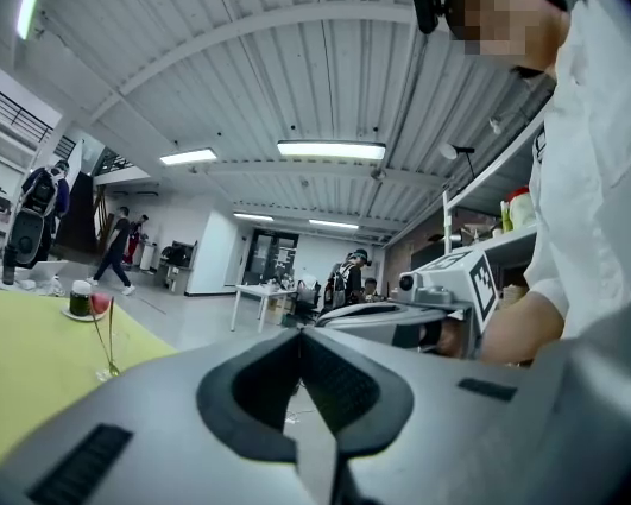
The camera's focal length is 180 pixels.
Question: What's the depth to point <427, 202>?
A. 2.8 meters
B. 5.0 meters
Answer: A.

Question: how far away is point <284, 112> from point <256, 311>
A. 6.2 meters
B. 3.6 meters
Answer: B.

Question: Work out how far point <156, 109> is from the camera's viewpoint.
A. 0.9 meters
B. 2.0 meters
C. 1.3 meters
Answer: C.

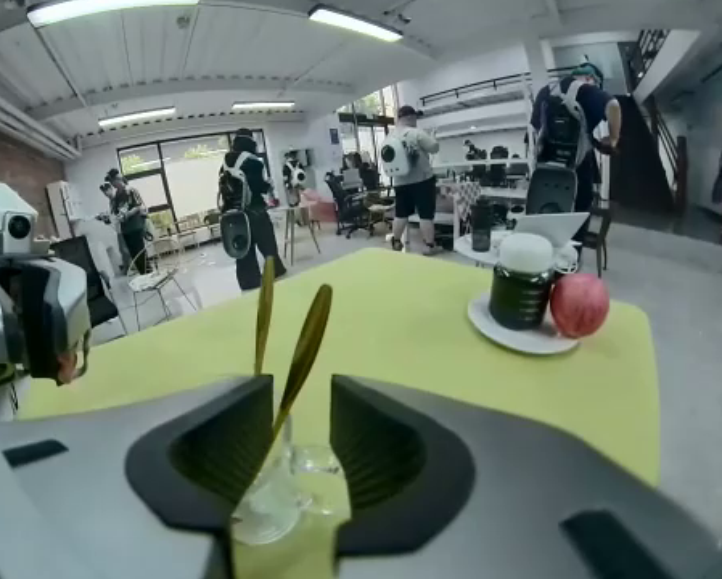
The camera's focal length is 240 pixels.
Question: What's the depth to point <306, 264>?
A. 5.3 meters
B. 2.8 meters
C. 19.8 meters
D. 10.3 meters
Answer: B.

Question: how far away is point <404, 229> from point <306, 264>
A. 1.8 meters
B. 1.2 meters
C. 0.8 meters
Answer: B.

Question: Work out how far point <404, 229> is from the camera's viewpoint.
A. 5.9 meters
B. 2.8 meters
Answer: B.

